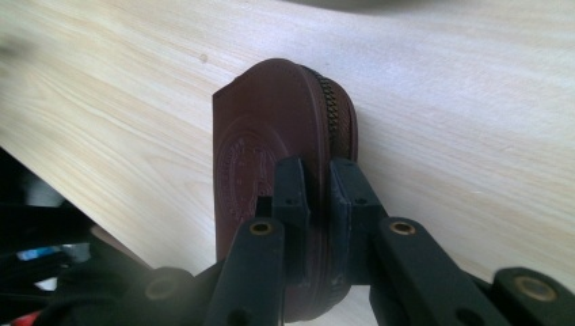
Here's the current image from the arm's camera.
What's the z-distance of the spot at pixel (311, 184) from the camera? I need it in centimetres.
Depth: 9.3 cm.

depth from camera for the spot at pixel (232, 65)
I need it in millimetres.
It's 178 mm away.

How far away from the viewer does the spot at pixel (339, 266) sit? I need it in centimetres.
Close to 7.9 cm.

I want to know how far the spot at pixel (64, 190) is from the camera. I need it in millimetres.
Somewhere near 252 mm.

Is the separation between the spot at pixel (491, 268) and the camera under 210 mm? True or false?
true

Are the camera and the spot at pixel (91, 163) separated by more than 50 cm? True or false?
false

